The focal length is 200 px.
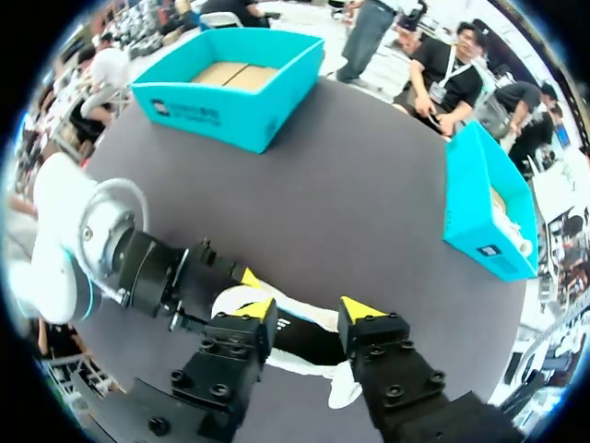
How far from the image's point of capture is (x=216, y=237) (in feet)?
0.95

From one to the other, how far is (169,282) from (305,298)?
19.7cm

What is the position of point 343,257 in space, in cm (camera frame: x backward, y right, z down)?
(-31.1, 5.7, 4.9)

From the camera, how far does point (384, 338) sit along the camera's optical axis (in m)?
0.08

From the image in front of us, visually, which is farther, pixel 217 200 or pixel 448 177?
pixel 448 177

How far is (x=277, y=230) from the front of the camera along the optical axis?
1.007 feet

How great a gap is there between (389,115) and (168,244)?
57.8cm

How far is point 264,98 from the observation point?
0.23 meters

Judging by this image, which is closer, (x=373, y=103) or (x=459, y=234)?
(x=459, y=234)

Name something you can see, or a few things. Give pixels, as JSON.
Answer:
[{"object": "shoe", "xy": [309, 349]}]

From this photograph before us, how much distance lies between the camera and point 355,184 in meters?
0.35

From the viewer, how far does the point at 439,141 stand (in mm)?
428

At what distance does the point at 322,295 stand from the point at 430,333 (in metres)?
0.25

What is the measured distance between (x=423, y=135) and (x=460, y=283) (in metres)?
0.39

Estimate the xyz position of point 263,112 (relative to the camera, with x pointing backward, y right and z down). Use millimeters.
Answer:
(-249, -68, -172)

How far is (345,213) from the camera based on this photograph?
1.082 ft

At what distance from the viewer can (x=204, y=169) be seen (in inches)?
12.42

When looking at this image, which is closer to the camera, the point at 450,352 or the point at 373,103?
the point at 450,352
